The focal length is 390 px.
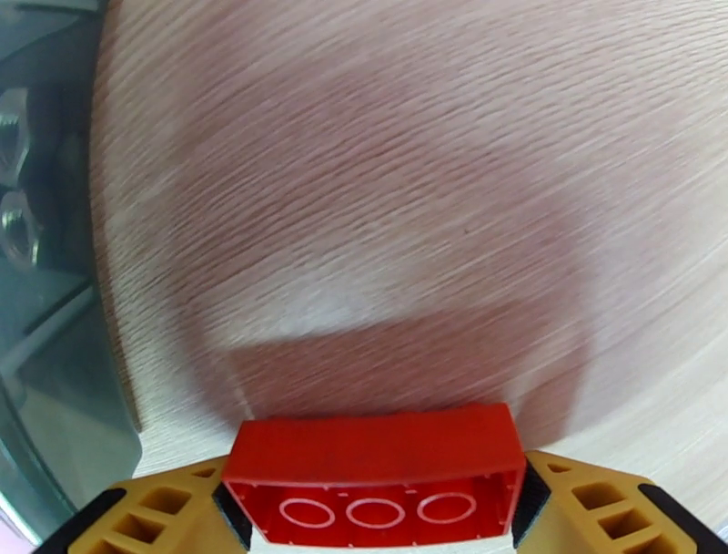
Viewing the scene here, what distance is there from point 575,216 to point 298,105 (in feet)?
0.18

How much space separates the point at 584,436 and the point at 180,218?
118 millimetres

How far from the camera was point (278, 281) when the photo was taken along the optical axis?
0.07 metres

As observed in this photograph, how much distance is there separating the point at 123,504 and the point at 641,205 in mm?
127

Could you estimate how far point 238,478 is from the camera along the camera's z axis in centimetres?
6.9

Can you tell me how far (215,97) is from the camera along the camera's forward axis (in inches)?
2.38

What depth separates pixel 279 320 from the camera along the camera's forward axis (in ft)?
0.26

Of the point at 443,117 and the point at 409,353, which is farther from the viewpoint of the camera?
the point at 409,353

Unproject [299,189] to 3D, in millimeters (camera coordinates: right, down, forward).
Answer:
(-14, -18, 68)

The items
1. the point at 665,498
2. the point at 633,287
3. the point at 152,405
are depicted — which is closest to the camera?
the point at 665,498

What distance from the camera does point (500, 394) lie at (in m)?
0.09

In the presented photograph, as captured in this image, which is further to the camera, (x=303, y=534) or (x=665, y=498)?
(x=303, y=534)

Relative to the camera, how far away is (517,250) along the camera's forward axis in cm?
7.1

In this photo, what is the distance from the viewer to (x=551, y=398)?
86 millimetres

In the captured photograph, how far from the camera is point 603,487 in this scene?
65mm

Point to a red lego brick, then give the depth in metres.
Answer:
(373, 446), 0.075 metres

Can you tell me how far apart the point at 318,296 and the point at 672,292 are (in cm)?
8.6

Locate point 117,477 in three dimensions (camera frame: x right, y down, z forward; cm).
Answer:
(-7.4, 5.4, 7.9)
